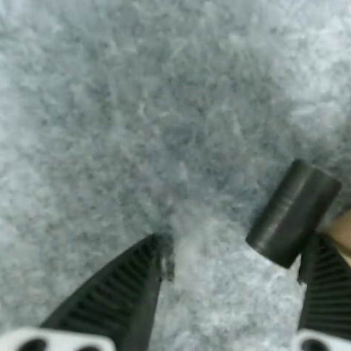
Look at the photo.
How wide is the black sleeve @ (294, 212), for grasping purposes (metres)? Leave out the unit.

0.018

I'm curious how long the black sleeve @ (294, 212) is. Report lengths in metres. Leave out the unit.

0.034

